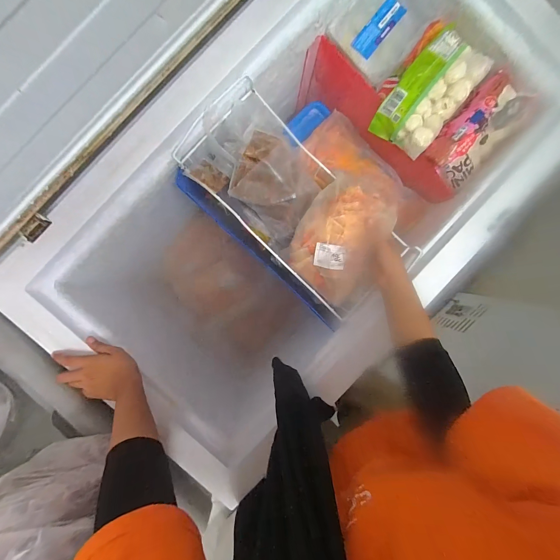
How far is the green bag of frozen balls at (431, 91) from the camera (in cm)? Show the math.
Endpoints: (452, 24), (378, 137)
Physical size ≈ 28.2 cm
Size in pixels = √((452 − 378)² + (137 − 24)²) = 135 px
Focal length ≈ 260 px
Distance = focal length × physical size ÷ size in pixels = 260 × 28.2 ÷ 135 = 54.3 cm
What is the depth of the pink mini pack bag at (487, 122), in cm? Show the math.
Endpoints: (445, 182), (532, 95)
Physical size ≈ 26.3 cm
Size in pixels = √((532 − 445)² + (182 − 95)²) = 123 px
Distance = focal length × physical size ÷ size in pixels = 260 × 26.3 ÷ 123 = 55.6 cm
